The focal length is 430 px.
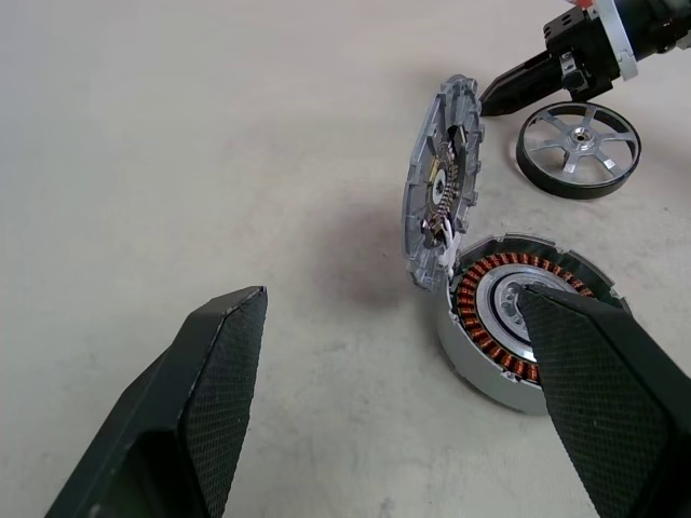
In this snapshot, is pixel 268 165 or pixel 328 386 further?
pixel 268 165

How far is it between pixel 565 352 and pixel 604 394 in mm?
14

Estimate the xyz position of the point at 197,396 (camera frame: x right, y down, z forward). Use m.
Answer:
(-0.022, 0.019, 0.062)

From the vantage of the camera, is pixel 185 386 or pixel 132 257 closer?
pixel 185 386

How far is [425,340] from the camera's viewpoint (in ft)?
0.660

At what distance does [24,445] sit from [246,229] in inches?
5.20

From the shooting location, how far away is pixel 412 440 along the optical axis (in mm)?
172

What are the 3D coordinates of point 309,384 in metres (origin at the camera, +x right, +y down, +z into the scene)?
(-0.016, 0.051, 0.183)

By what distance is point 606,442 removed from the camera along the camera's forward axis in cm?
7.0

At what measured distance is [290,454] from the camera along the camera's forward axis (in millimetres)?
164

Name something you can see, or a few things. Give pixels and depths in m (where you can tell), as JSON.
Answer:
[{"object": "housing", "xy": [519, 325]}, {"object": "lid", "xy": [442, 194], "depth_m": 0.171}]

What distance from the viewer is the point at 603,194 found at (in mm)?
270

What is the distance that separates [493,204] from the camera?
0.266 metres

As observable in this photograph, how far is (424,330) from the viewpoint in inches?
8.05

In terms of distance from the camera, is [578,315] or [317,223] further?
[317,223]

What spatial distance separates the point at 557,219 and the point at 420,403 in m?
0.155

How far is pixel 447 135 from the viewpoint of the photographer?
0.159m

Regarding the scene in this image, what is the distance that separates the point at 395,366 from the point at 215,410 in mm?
132
